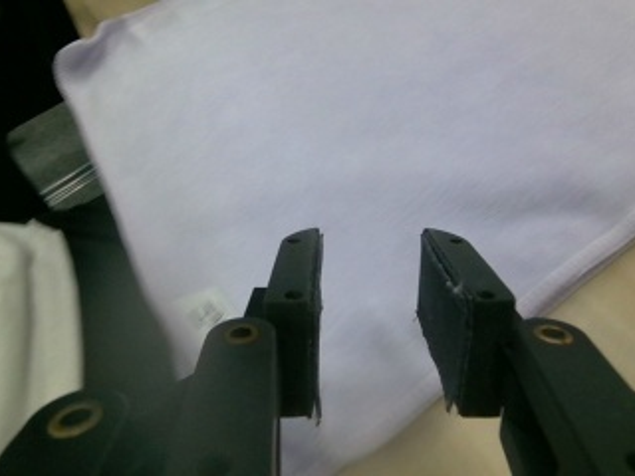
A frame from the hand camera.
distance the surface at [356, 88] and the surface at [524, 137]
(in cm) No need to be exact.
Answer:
10 cm
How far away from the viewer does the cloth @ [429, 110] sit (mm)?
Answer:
238 mm
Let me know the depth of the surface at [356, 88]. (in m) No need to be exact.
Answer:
0.26 m
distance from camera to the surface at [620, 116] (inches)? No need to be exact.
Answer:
8 in
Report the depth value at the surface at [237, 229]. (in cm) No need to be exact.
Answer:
23 cm
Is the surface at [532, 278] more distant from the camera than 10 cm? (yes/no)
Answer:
Yes
